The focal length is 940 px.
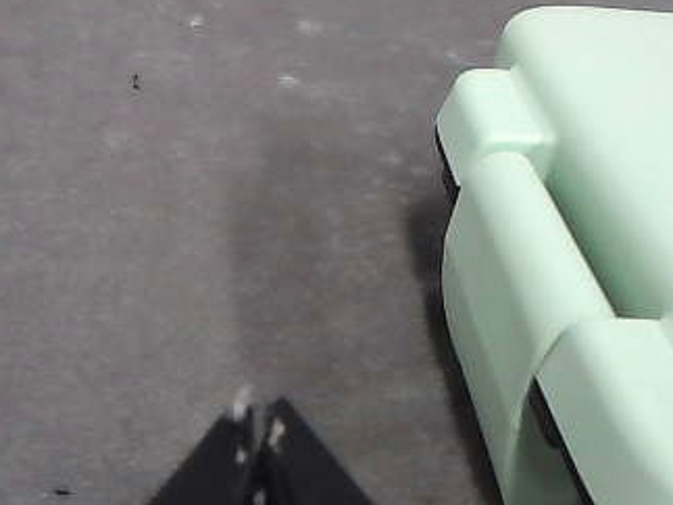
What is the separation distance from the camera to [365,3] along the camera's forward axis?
0.560 meters

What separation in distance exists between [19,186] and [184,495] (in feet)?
0.952

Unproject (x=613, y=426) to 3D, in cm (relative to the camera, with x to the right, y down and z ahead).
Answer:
(5.4, 3.4, 19.3)

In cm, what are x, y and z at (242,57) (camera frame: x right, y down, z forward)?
(-4.8, -10.0, 48.0)

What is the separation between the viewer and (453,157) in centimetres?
29.8

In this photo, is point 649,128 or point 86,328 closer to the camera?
point 649,128

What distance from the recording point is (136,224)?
0.351 meters

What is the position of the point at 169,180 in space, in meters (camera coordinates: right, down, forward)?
(-0.067, -0.029, 0.378)

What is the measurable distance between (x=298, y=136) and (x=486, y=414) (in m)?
0.190

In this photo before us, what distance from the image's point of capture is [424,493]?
0.268 m

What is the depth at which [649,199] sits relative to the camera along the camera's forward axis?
240mm

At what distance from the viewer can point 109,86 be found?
0.436 m

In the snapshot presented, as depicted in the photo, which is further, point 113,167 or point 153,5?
point 153,5

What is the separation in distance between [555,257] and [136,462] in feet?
0.412

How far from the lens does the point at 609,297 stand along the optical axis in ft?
0.767

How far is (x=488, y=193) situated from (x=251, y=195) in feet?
0.443

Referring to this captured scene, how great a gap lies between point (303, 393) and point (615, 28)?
16.2 cm

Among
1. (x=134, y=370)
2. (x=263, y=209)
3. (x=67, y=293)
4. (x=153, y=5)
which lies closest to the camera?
(x=134, y=370)

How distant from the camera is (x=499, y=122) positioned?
284 mm

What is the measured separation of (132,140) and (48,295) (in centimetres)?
10.6

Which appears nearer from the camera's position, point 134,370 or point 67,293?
point 134,370

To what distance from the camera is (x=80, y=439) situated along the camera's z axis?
0.265 meters

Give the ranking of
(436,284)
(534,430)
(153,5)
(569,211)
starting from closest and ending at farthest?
(534,430) → (569,211) → (436,284) → (153,5)
